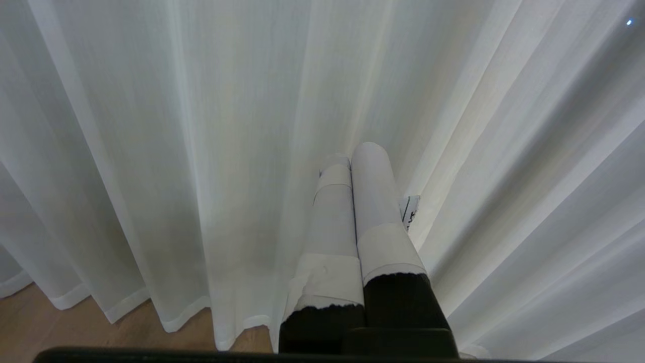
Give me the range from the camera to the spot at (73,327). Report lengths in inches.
That's 37.5 in.

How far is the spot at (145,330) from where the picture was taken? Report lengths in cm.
Estimated at 96.8 cm.

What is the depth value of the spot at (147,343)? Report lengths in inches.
That's 37.3 in.

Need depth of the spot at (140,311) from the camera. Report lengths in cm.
It's about 99.7 cm away.

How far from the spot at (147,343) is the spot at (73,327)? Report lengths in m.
~0.229 m

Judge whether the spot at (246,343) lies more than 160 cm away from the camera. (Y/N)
N

